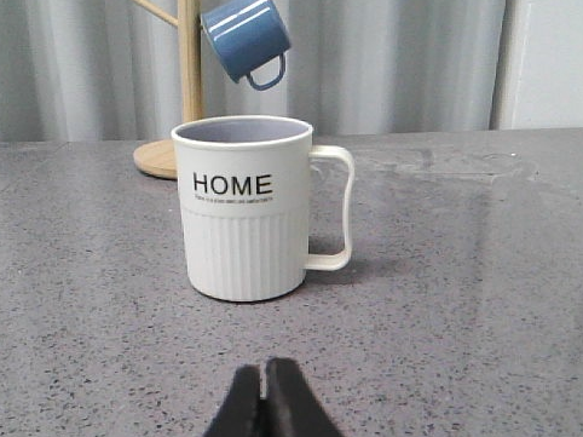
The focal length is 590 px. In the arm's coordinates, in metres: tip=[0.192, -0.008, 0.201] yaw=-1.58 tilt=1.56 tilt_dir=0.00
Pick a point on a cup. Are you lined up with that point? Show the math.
Cup: pixel (242, 166)
Going straight down, the gripper lands: below the picture
Gap right in the picture ~ -0.014 m
Gap up in the picture ~ 0.215 m
Picture right, in the arm's axes = (cos(yaw), sin(yaw)) = (cos(-1.58), sin(-1.58)) = (-0.009, -1.000)
Picture up, in the arm's axes = (-sin(yaw), cos(yaw)) = (1.000, -0.009)
Move = gap right * picture right + gap up * picture up = -0.014 * (-0.009, -1.000) + 0.215 * (1.000, -0.009) = (0.215, 0.012) m
Target = tip + move = (0.192, -0.008) + (0.215, 0.012) = (0.407, 0.004) m
Length of the move = sqrt(0.215**2 + 0.012**2) = 0.215 m
Lined up (within 0.02 m)? 0.215 >= 0.02, so no
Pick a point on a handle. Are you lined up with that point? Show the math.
Handle: pixel (330, 263)
Going straight down, the gripper lands: below the picture
Gap right in the picture ~ 0.036 m
Gap up in the picture ~ 0.244 m
Picture right, in the arm's axes = (cos(yaw), sin(yaw)) = (cos(-1.58), sin(-1.58)) = (-0.009, -1.000)
Picture up, in the arm's axes = (-sin(yaw), cos(yaw)) = (1.000, -0.009)
Move = gap right * picture right + gap up * picture up = 0.036 * (-0.009, -1.000) + 0.244 * (1.000, -0.009) = (0.244, -0.038) m
Target = tip + move = (0.192, -0.008) + (0.244, -0.038) = (0.436, -0.046) m
Length of the move = sqrt(0.244**2 + (-0.038)**2) = 0.247 m
Lined up (within 0.02 m)? 0.247 >= 0.02, so no
